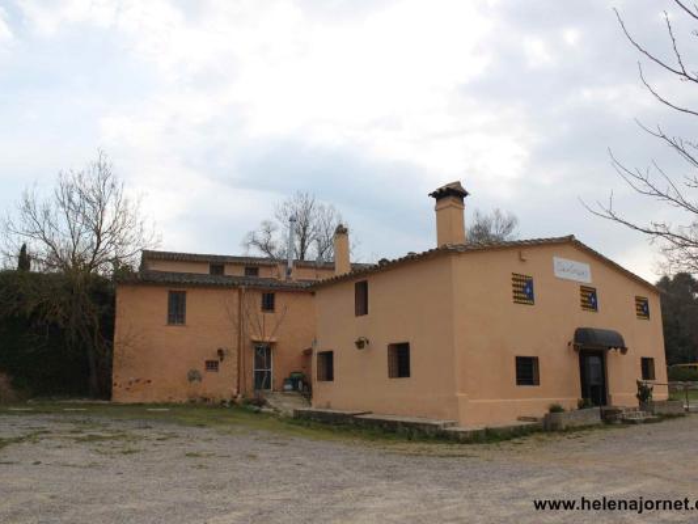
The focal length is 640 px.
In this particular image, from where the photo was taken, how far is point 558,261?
17896 millimetres

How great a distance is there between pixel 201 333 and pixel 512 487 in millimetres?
18335

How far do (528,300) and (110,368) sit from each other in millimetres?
16102

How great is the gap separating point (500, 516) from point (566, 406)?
38.1 ft

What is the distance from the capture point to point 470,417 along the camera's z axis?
14768mm

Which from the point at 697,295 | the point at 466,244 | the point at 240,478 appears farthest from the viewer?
the point at 697,295

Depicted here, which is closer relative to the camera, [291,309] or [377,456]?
[377,456]

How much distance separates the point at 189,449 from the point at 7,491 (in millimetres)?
4427

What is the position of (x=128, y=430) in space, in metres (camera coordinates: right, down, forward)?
(-4.98, 3.81, 14.52)

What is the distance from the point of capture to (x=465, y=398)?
582 inches

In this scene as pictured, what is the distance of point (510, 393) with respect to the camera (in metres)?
15.7

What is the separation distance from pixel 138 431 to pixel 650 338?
16.3 meters

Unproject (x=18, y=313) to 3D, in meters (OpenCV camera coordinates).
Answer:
(-12.29, 1.93, 23.86)

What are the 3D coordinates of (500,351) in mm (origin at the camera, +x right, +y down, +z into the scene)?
(3734, 2206, 15761)

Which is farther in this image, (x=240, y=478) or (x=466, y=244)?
(x=466, y=244)

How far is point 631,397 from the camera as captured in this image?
19.7m

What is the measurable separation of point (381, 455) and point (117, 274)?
15.6m

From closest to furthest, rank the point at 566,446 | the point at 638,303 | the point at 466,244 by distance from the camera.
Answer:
the point at 566,446 → the point at 466,244 → the point at 638,303

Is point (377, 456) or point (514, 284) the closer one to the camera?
point (377, 456)

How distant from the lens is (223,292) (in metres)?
25.2

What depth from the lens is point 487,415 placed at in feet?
49.5

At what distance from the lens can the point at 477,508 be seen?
6650mm

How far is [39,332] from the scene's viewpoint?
24176mm
